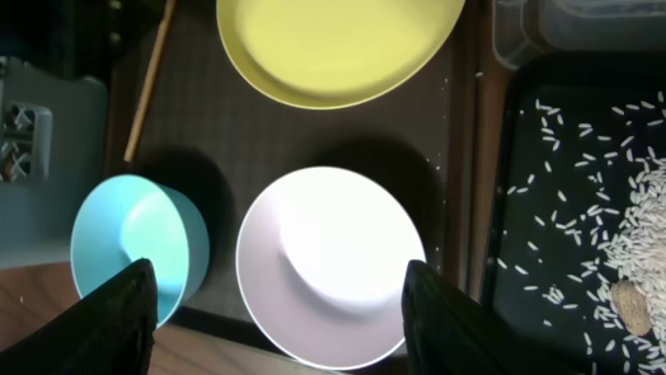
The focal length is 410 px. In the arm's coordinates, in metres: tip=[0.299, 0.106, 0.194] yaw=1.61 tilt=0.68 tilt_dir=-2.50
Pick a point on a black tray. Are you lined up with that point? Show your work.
Black tray: at (585, 83)
Spot straight below the gripper: (398, 231)
Gap right in the image: about 0.108 m
Gap up in the image: about 0.089 m
Image right, in the arm's axes = (cos(yaw), sin(yaw)) = (cos(1.61), sin(1.61)) = (-0.039, 0.999)
Image up, in the arm's axes = (-sin(yaw), cos(yaw)) = (-0.999, -0.039)
Move = gap right * image right + gap up * image up = 0.108 * (-0.039, 0.999) + 0.089 * (-0.999, -0.039) = (-0.093, 0.104) m
Goal = tip + move = (0.299, 0.106) + (-0.093, 0.104) = (0.206, 0.210) m
Distance to move = sqrt((-0.093)^2 + 0.104^2) = 0.140 m
Lined up (within 0.02 m)? 0.140 >= 0.02, so no
